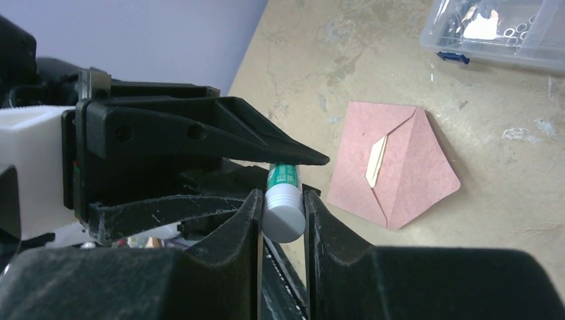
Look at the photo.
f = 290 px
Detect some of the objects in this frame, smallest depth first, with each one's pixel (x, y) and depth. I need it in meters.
- clear plastic box: [528, 33], 0.255 m
- small dark blue clip: [446, 57], 0.308 m
- pink paper envelope: [415, 174], 0.362 m

